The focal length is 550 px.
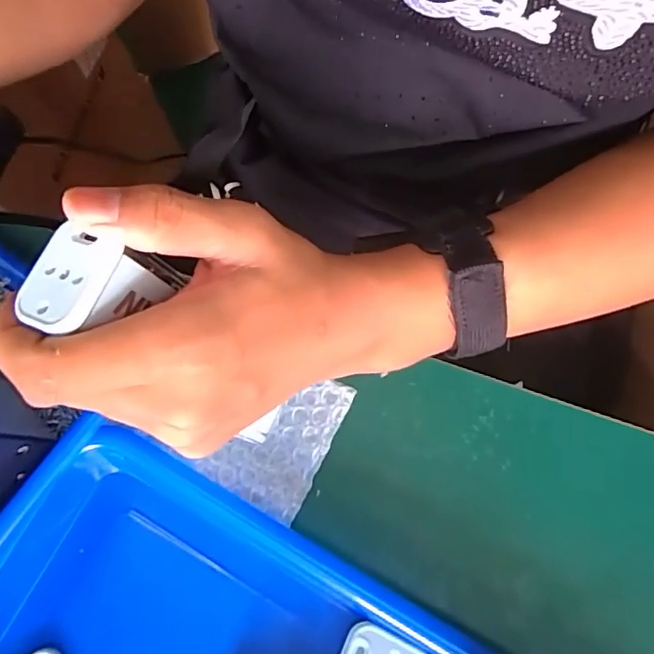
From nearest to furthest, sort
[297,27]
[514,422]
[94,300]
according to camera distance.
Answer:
1. [94,300]
2. [297,27]
3. [514,422]

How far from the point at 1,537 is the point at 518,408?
10.40 inches

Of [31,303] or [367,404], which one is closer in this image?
[31,303]

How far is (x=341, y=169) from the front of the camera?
13.16 inches

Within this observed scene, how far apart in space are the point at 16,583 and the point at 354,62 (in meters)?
0.31

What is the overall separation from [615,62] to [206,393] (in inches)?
7.37

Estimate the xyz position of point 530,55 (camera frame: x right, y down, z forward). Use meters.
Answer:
(0.079, -0.105, 0.198)

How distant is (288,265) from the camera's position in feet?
0.67

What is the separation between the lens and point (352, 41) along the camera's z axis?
0.27m

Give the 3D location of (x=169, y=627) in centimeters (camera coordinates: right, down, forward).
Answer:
(-7.6, 14.0, 28.7)

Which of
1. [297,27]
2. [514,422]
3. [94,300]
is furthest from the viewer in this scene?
[514,422]

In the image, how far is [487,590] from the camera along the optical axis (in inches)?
11.39

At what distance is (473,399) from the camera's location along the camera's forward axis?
313 millimetres

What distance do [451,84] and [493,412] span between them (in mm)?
175

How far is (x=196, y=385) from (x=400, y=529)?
160 millimetres

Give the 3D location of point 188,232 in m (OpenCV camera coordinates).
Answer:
(-0.047, -0.033, 0.180)

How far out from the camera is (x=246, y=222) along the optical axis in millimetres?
190

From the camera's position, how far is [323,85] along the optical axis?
0.30 metres

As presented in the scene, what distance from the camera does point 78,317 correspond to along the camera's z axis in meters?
0.17

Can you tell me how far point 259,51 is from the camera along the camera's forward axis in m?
0.29

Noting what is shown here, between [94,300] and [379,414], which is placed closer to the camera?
[94,300]

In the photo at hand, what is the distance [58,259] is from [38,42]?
0.14m

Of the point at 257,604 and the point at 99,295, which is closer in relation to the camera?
the point at 99,295
